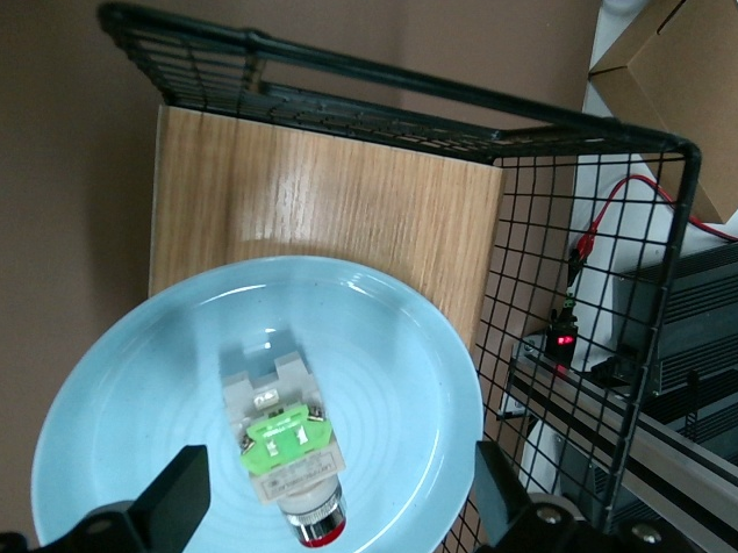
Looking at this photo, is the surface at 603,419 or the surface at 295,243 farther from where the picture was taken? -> the surface at 603,419
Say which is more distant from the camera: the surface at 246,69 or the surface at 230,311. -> the surface at 230,311
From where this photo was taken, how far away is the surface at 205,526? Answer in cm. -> approximately 19.5 cm
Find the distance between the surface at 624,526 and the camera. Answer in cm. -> approximately 9.8 cm
